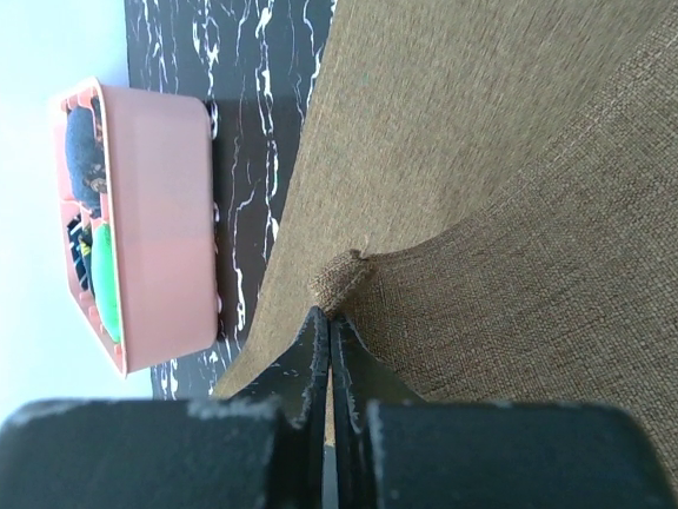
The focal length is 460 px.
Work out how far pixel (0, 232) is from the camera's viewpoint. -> 0.546 m
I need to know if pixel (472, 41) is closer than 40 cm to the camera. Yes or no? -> yes
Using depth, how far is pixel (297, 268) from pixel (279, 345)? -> 0.061 m
